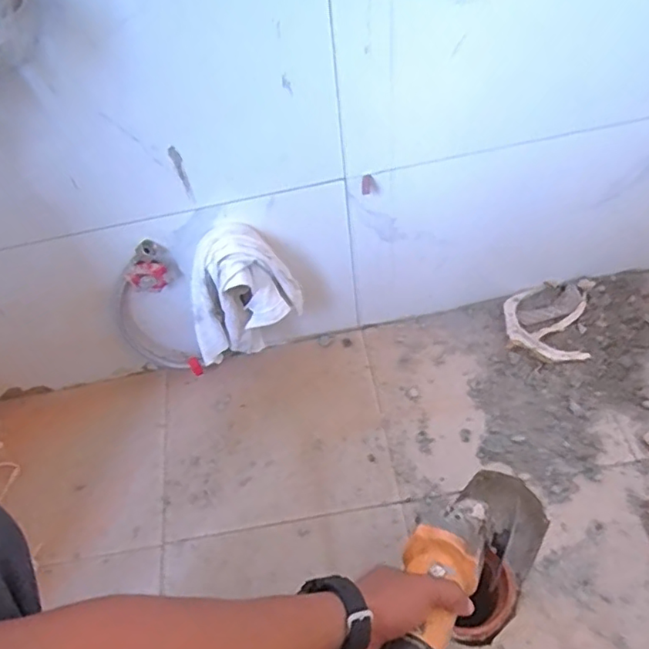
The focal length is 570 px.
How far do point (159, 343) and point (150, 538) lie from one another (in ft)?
0.876

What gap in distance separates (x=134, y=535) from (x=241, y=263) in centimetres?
38.3

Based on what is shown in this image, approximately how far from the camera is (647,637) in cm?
60.9

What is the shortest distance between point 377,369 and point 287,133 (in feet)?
1.255

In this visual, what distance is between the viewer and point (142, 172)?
60.2 cm

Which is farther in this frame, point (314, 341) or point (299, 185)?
point (314, 341)

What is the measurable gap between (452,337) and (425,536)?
37.1 centimetres

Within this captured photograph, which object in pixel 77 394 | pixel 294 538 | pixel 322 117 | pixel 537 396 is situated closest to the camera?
pixel 322 117

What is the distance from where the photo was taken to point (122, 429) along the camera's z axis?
82.0 cm

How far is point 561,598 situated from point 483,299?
0.419m

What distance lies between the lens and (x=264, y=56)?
20.66 inches

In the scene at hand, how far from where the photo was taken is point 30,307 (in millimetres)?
751

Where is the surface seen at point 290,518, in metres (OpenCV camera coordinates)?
(-0.042, 0.243, 0.713)

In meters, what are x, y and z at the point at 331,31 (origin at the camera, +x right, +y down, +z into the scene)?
(0.006, -0.267, 0.517)

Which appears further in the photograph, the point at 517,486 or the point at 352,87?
the point at 517,486

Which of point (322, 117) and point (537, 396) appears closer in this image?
point (322, 117)

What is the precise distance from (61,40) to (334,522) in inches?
22.95

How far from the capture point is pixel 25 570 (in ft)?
1.142

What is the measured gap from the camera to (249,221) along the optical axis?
0.673 meters

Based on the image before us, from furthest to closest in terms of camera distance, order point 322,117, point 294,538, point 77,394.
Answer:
point 77,394 > point 294,538 > point 322,117

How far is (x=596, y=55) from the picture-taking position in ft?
1.939

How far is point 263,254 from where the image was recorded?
67.0 cm

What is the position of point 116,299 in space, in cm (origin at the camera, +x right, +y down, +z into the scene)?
(-27.3, -3.3, 74.4)
